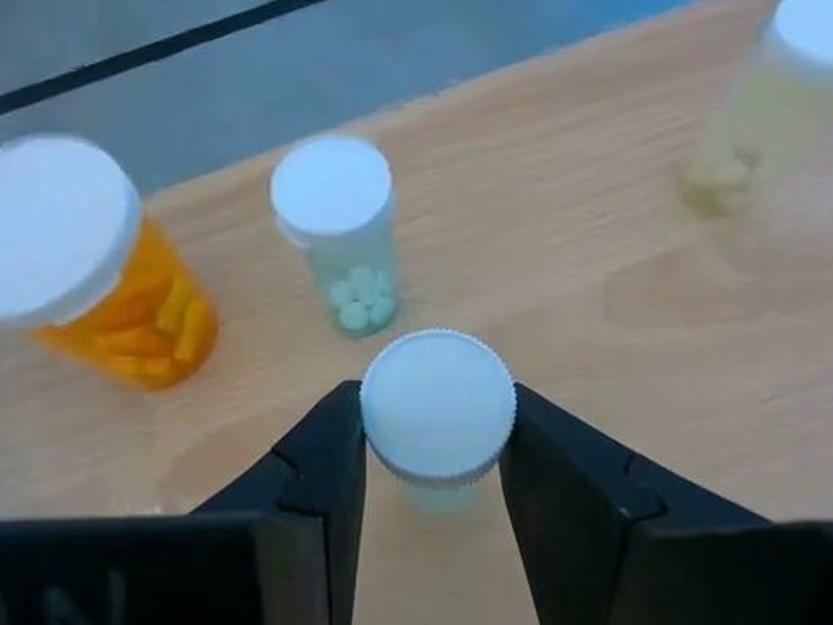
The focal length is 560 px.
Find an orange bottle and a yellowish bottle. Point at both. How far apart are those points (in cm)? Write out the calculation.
Orange bottle: at (47, 257), depth: about 11.5 cm
Yellowish bottle: at (830, 44), depth: about 12.5 cm
Difference in the image plane: about 17.7 cm
Depth difference = 12.5 - 11.5 = 1.0 cm
Straight-line distance = sqrt(difference in the image plane^2 + depth difference^2) = sqrt(17.7^2 + 1.0^2) = 17.7 cm
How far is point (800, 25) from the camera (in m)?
0.127
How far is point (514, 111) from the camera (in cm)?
20.2
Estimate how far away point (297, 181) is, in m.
0.122
